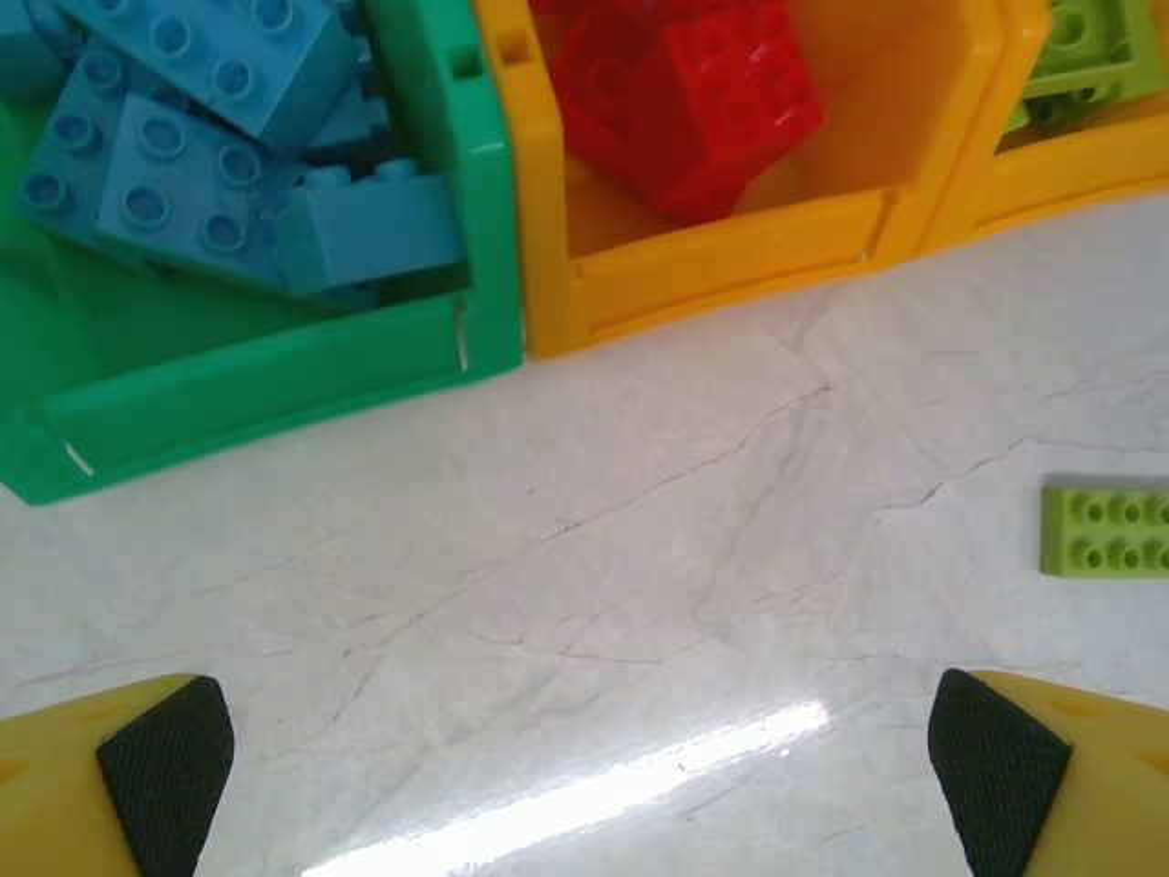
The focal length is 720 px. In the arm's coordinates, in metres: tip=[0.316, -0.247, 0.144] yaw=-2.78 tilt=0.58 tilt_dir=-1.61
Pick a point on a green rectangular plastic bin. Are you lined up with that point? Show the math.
Green rectangular plastic bin: at (148, 337)
Going straight down, the gripper lands at: (473, 588)
Offset right in the image ≈ -0.089 m
Offset up in the image ≈ 0.071 m
Image right, in the arm's axes = (cos(yaw), sin(yaw)) = (cos(-2.78), sin(-2.78)) = (-0.935, -0.354)
Image up, in the arm's axes = (-sin(yaw), cos(yaw)) = (0.354, -0.935)
Move = offset right · image right + offset up · image up = -0.089 · (-0.935, -0.354) + 0.071 · (0.354, -0.935) = (0.108, -0.035) m
Target = tip + move = (0.316, -0.247) + (0.108, -0.035) = (0.424, -0.282) m
Length of the move = √(0.108² + (-0.035)²) = 0.114 m
Lined up (within 0.02 m)? 0.114 ≥ 0.02, so no
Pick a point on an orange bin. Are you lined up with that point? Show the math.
Orange bin: at (903, 68)
Going straight down, the gripper lands at: (473, 588)
Offset right in the image ≈ 0.102 m
Offset up in the image ≈ 0.137 m
Image right, in the arm's axes = (cos(yaw), sin(yaw)) = (cos(-2.78), sin(-2.78)) = (-0.935, -0.354)
Image up, in the arm's axes = (-sin(yaw), cos(yaw)) = (0.354, -0.935)
Move = offset right · image right + offset up · image up = 0.102 · (-0.935, -0.354) + 0.137 · (0.354, -0.935) = (-0.047, -0.164) m
Target = tip + move = (0.316, -0.247) + (-0.047, -0.164) = (0.269, -0.411) m
Length of the move = √((-0.047)² + (-0.164)²) = 0.171 m
Lined up (within 0.02 m)? 0.171 ≥ 0.02, so no
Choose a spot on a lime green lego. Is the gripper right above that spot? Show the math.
Lime green lego: at (1102, 534)
Going straight down, the gripper lands at: (473, 588)
Offset right in the image ≈ 0.222 m
Offset up in the image ≈ 0.012 m
Image right, in the arm's axes = (cos(yaw), sin(yaw)) = (cos(-2.78), sin(-2.78)) = (-0.935, -0.354)
Image up, in the arm's axes = (-sin(yaw), cos(yaw)) = (0.354, -0.935)
Move = offset right · image right + offset up · image up = 0.222 · (-0.935, -0.354) + 0.012 · (0.354, -0.935) = (-0.203, -0.090) m
Target = tip + move = (0.316, -0.247) + (-0.203, -0.090) = (0.113, -0.337) m
Length of the move = √((-0.203)² + (-0.090)²) = 0.222 m
Lined up (within 0.02 m)? 0.222 ≥ 0.02, so no
